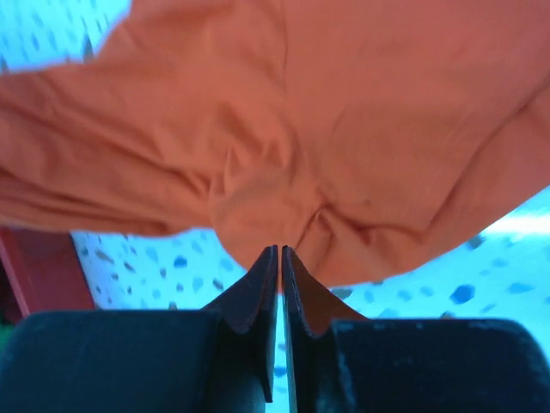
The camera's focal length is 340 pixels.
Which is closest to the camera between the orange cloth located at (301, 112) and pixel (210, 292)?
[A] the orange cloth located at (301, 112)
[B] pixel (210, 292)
[A]
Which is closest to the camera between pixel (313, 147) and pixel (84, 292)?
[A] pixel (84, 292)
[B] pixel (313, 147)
[B]
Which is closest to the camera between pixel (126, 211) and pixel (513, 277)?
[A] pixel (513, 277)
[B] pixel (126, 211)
[A]
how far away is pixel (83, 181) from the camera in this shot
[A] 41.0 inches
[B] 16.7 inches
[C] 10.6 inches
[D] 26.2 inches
[C]
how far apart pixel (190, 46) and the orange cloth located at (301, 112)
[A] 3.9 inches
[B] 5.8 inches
[A]
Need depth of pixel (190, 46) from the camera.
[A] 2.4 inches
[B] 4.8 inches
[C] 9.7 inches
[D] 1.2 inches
[C]
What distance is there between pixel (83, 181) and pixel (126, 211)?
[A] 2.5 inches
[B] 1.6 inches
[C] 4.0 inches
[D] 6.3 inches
[B]
